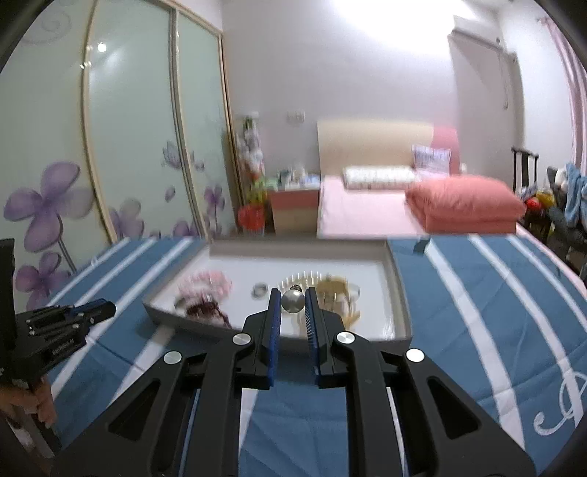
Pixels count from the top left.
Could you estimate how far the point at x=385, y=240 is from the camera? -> About 0.35 m.
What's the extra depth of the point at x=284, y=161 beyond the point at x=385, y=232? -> The point at x=284, y=161 is 1.09 m farther back.
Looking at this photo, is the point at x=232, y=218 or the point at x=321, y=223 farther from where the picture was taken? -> That would be the point at x=232, y=218.
